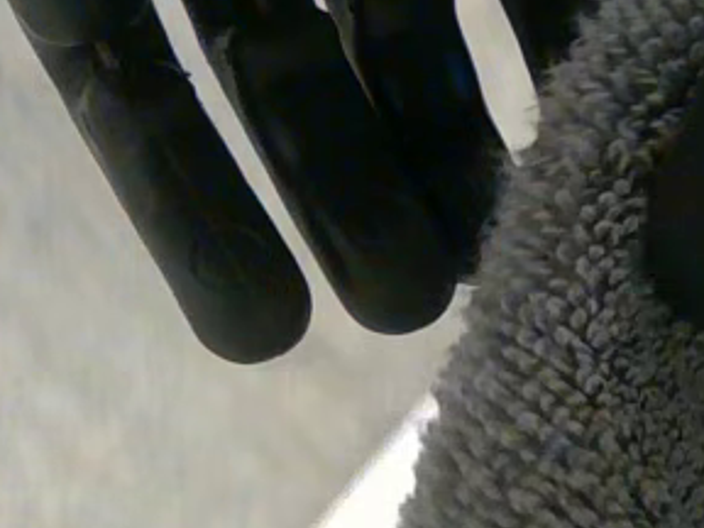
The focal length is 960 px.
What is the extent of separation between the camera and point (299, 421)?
2.132 feet

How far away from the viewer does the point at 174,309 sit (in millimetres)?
633

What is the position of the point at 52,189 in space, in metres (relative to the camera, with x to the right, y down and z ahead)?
(-0.178, -0.044, 0.619)

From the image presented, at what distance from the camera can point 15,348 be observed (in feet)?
1.98

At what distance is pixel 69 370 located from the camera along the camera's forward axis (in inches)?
24.04

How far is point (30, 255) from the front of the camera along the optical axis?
61.1 cm

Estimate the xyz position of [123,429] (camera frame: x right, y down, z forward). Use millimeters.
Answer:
(-140, 103, 617)

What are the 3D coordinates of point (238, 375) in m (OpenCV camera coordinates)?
(-0.072, 0.073, 0.641)

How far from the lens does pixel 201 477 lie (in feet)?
2.06

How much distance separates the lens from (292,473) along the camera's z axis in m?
0.65

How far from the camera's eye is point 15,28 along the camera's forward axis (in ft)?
2.04

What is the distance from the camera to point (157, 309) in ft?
2.07
